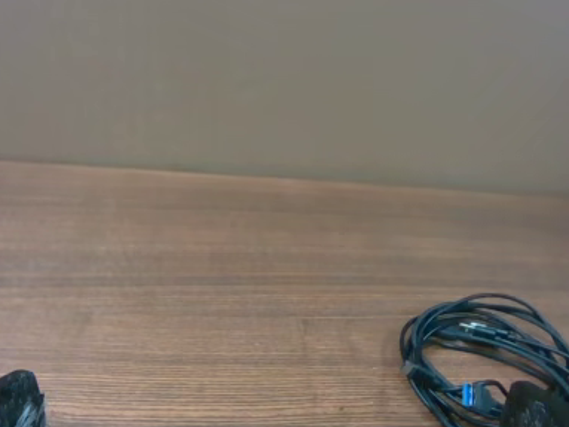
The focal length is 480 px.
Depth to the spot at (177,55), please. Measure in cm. 56.0 centimetres
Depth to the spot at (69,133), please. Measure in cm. 58.8 centimetres
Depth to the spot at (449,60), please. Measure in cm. 59.7 centimetres
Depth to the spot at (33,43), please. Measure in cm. 53.6 centimetres
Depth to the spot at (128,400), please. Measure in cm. 29.5 centimetres
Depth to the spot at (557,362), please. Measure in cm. 37.8 centimetres
